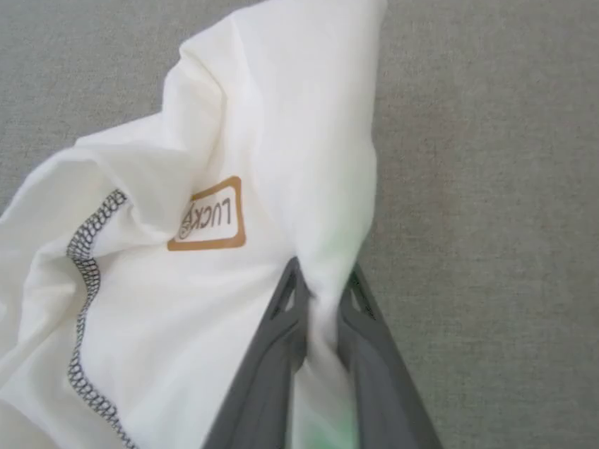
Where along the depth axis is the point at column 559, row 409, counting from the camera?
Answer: 13.2 centimeters.
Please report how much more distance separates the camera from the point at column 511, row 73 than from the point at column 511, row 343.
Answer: 4.4 centimeters.
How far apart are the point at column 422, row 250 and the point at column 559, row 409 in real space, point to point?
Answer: 8.4 centimeters.
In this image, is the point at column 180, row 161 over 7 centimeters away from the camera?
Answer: Yes.
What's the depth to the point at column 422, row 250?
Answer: 15.8 centimeters.
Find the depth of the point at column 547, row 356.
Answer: 13.7 centimeters.
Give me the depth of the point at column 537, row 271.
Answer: 14.8 centimeters.
